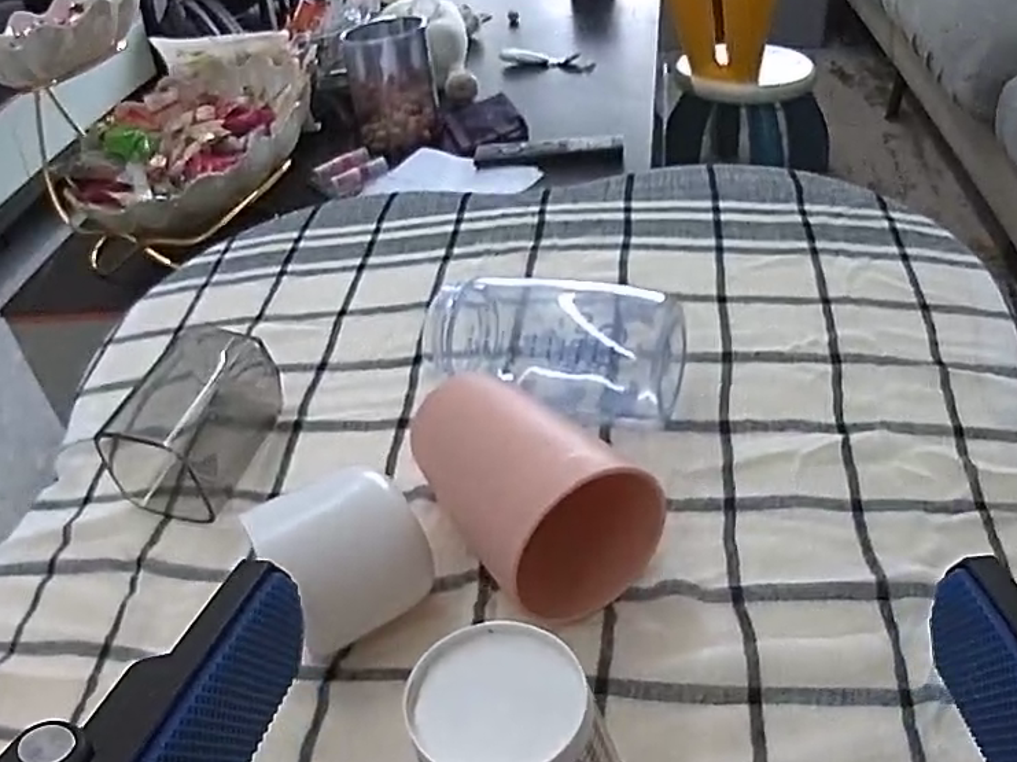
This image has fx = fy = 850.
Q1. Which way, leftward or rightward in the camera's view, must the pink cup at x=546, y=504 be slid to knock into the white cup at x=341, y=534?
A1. leftward

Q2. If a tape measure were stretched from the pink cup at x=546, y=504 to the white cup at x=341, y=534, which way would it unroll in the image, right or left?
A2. left

